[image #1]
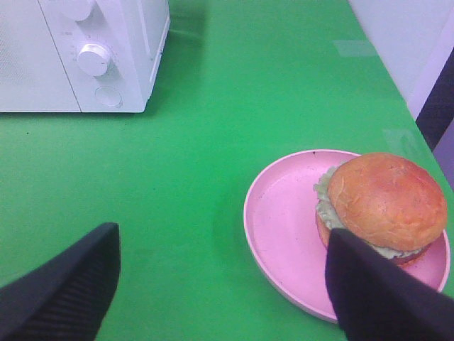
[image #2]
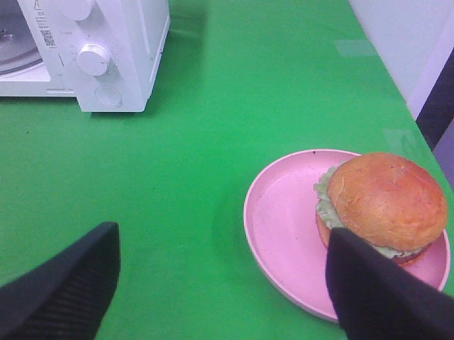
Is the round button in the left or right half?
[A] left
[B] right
A
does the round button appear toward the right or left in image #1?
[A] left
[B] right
A
